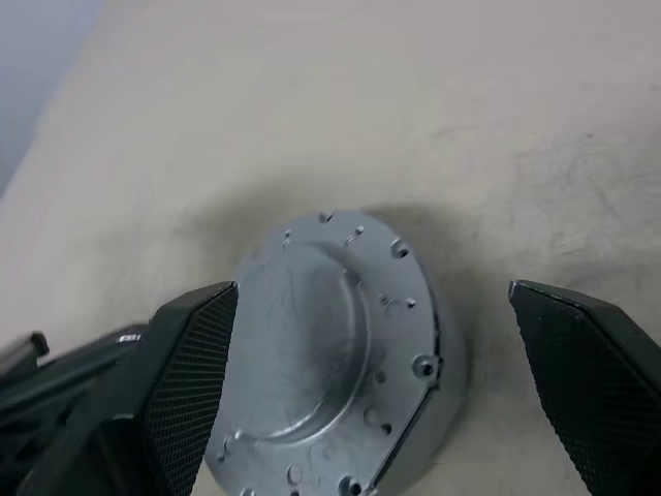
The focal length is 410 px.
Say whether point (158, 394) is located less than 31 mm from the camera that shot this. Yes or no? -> No
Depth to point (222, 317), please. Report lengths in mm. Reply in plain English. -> About 91 mm from the camera.
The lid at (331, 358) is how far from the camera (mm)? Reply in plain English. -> Depth: 111 mm.
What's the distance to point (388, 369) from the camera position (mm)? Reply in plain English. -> About 104 mm from the camera.
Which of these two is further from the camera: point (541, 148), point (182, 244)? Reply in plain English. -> My answer is point (182, 244).
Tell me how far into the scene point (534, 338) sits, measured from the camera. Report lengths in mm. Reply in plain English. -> Estimated at 89 mm.
